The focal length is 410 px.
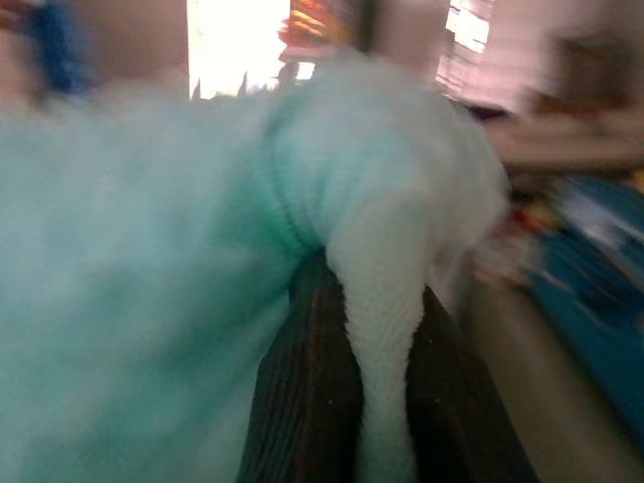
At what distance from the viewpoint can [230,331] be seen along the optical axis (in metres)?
0.086

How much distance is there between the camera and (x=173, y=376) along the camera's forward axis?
0.080 meters

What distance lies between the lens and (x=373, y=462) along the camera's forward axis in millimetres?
59

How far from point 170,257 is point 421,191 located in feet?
0.172

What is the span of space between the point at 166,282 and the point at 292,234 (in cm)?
2.8

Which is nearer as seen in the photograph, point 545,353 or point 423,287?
point 423,287

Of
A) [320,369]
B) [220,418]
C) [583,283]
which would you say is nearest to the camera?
[320,369]

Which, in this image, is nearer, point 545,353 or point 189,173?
point 189,173

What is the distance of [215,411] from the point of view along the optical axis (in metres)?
0.080

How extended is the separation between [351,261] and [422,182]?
2.3 cm

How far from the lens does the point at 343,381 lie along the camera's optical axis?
59mm

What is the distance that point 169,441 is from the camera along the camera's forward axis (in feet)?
0.255

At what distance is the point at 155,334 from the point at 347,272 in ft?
0.136

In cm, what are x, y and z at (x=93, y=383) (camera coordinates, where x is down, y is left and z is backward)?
(2.8, 4.3, -7.8)

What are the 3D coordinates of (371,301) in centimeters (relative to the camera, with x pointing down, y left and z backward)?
(1.0, -0.8, -6.4)

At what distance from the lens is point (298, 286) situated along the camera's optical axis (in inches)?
3.19

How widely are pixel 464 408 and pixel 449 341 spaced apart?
0.035ft

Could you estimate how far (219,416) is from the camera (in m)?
0.080

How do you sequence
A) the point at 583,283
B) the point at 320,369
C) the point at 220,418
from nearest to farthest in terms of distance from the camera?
the point at 320,369, the point at 220,418, the point at 583,283

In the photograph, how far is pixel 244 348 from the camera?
8.7 centimetres

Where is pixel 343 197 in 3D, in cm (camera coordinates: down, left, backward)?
(-0.7, -0.4, -8.0)

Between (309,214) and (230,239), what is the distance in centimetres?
1.8

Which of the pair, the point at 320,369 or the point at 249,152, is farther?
the point at 249,152
